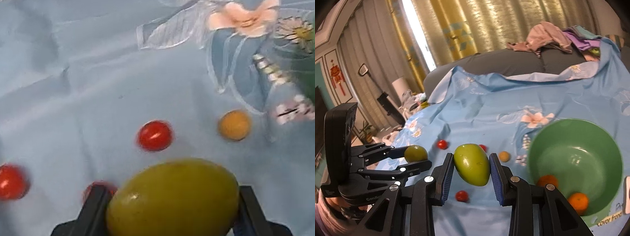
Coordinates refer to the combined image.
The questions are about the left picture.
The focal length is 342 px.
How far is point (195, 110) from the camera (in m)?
0.321
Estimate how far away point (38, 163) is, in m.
0.291
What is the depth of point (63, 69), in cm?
33.0
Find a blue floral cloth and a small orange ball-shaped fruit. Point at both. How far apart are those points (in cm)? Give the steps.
Blue floral cloth: at (42, 35), depth ≈ 38.4 cm
Small orange ball-shaped fruit: at (235, 126), depth ≈ 28.5 cm
Offset in the image plane ≈ 23.5 cm
Depth offset = 38.4 - 28.5 = 9.9 cm
Distance = √(offset in the image plane² + depth offset²) = √(23.5² + 9.9²) = 25.5 cm
